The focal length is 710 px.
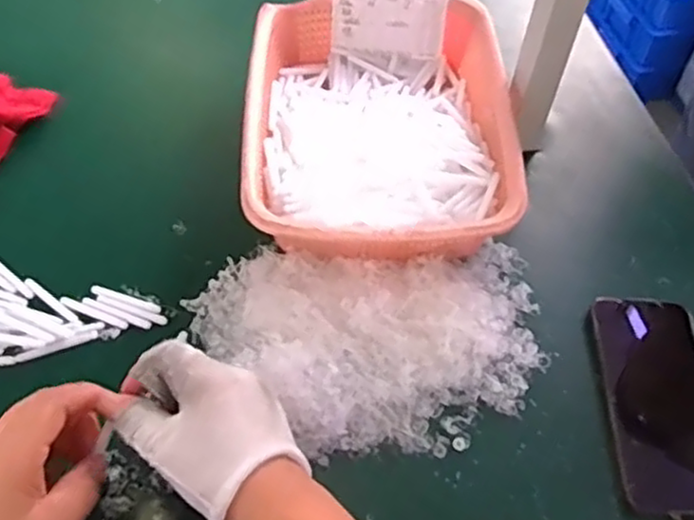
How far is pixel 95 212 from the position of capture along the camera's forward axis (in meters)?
0.681

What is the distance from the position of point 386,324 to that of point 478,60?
284 mm

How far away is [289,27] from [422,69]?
0.448ft

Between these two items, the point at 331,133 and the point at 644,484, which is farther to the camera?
the point at 331,133

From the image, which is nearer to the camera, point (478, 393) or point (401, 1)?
point (478, 393)

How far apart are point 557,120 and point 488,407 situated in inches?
12.85

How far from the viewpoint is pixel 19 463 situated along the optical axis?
378mm

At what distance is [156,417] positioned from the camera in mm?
406

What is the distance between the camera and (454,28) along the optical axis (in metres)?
0.683

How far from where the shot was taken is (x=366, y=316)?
0.514m

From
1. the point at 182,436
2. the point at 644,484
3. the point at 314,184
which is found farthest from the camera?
the point at 314,184

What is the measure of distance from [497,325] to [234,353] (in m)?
0.197

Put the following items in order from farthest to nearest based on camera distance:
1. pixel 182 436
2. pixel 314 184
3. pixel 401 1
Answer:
pixel 401 1, pixel 314 184, pixel 182 436

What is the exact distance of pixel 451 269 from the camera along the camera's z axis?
1.778 ft

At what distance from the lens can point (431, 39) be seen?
2.263 feet

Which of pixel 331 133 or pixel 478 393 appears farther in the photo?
pixel 331 133

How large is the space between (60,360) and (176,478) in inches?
7.33

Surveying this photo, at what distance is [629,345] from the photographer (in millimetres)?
530

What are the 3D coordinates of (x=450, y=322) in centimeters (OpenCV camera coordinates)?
(7.5, 4.5, 51.5)

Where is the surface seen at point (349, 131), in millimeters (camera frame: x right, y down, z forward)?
(3, -111, 613)

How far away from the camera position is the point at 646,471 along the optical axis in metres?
0.477

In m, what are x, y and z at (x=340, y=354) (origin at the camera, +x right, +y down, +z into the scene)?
(-0.005, 0.067, 0.506)

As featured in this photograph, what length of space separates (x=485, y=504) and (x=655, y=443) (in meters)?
0.126
